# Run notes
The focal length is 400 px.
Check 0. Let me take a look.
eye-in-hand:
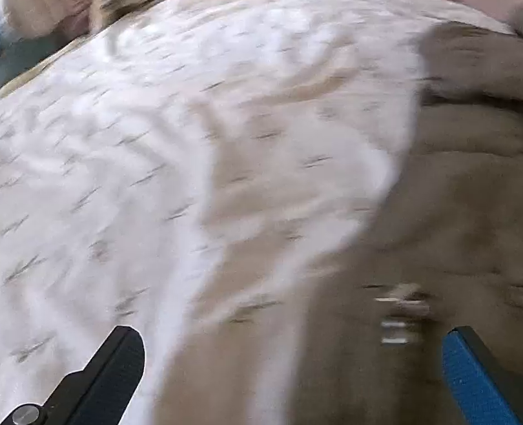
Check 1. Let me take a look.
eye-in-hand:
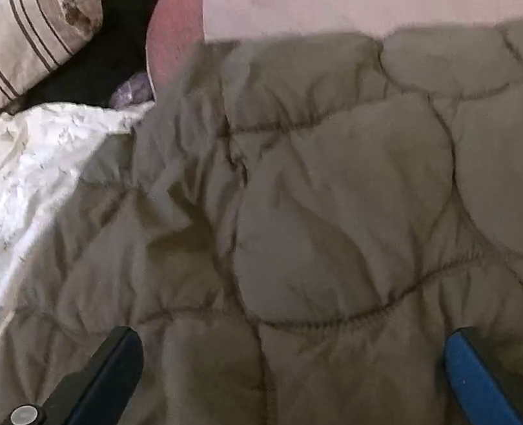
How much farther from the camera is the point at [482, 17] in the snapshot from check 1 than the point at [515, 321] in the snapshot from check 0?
25 centimetres

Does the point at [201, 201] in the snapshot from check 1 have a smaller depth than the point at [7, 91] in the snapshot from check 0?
yes

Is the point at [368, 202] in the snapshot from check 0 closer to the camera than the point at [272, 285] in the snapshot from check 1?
no

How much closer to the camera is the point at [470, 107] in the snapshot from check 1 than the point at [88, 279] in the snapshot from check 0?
4 centimetres

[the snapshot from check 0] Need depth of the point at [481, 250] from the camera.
roughly 17 centimetres

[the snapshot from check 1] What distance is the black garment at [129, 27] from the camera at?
roughly 54 centimetres

